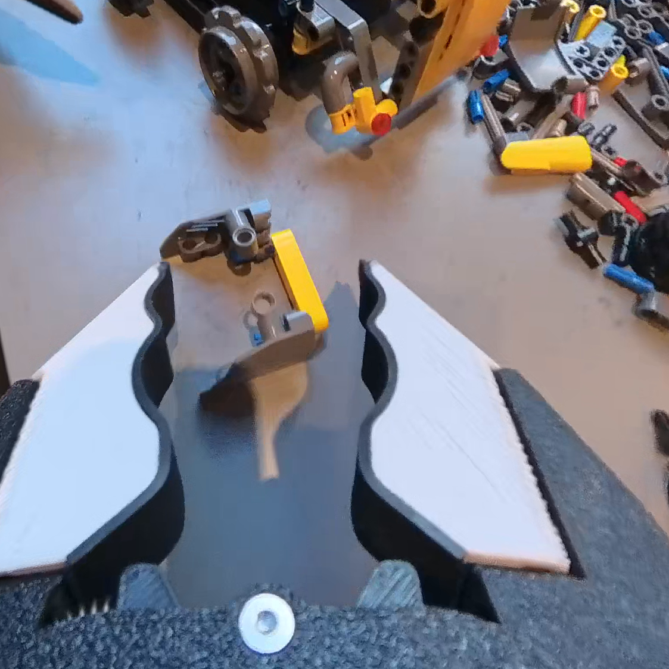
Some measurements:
- Let me know the depth of the spot at (311, 23).
- 16.4 cm.
- How far is the spot at (236, 43) from me, looking through this camera?
- 15.9 cm.
- Checking: how far is the spot at (120, 372) from my camera right now?
- 8.8 cm.
- Check whether the spot at (80, 176) lies at a greater depth than the spot at (383, 595). Yes or no?
- Yes.
